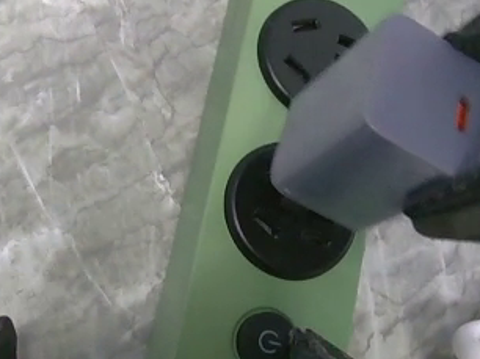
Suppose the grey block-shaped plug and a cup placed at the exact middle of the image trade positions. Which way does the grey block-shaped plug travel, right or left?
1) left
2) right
1
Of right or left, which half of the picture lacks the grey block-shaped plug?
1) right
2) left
2
